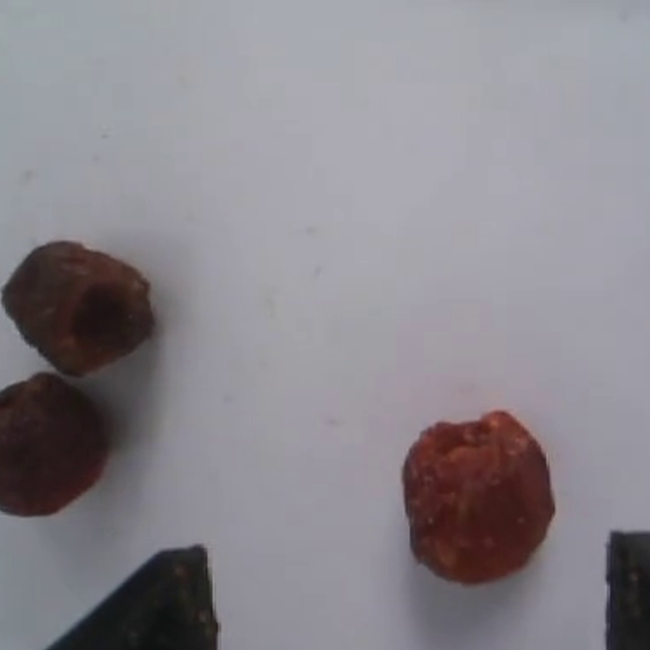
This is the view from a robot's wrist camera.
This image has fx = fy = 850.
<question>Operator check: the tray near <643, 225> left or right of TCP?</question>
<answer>Right.</answer>
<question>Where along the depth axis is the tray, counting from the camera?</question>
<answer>5.6 inches.</answer>
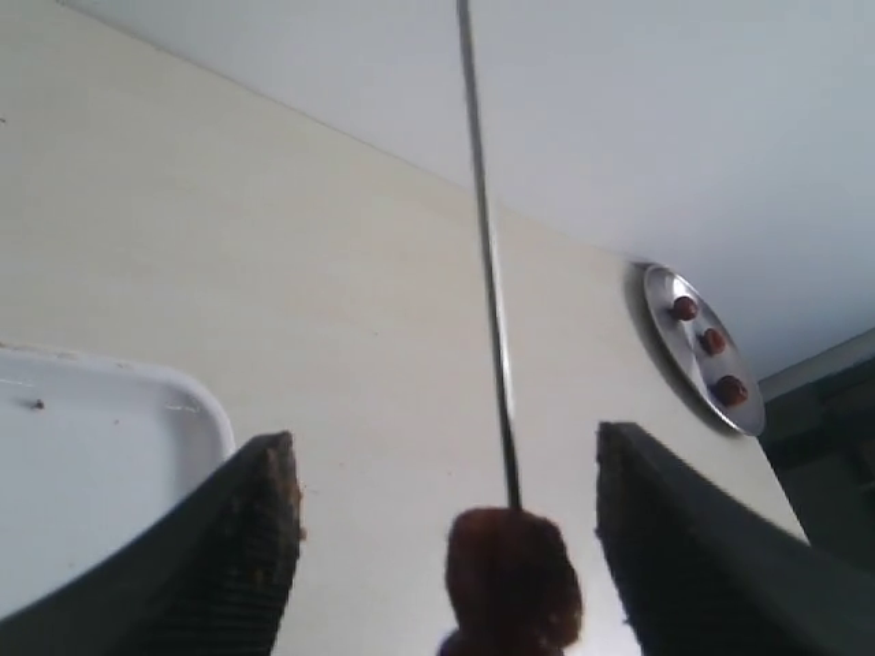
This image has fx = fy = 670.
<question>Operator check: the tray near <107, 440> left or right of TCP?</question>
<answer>Left.</answer>
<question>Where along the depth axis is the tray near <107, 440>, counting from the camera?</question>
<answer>9.8 inches.</answer>
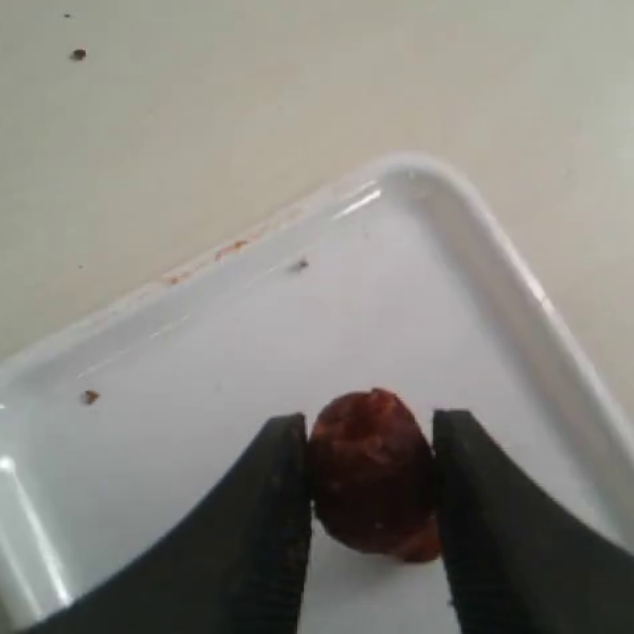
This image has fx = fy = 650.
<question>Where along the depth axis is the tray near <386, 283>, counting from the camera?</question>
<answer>9.6 inches.</answer>
